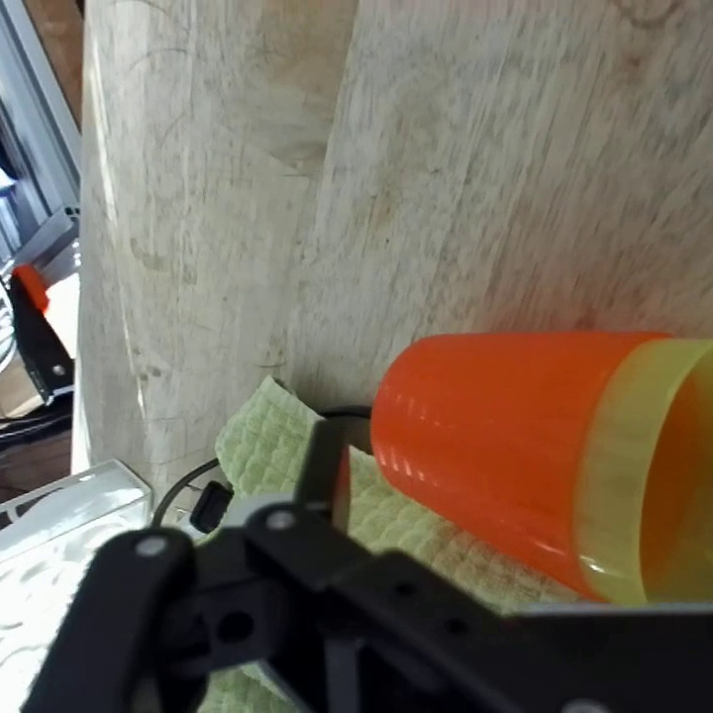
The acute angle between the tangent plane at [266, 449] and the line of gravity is 68 deg.
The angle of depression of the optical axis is 44 deg.
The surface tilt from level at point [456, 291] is 0 deg.
